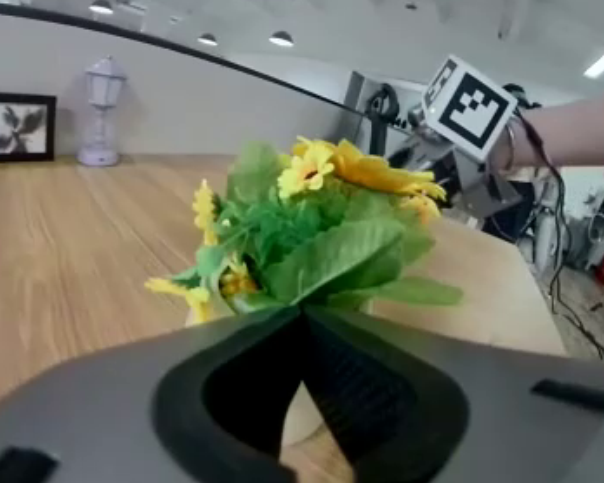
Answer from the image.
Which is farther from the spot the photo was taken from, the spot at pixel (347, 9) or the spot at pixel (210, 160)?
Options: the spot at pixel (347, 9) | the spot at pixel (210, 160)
the spot at pixel (347, 9)
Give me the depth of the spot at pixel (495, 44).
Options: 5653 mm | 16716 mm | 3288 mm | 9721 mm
3288 mm
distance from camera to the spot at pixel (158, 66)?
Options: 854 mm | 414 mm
414 mm
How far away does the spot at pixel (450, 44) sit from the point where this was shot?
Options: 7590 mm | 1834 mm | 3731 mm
3731 mm
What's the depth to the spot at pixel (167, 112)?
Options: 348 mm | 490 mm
490 mm
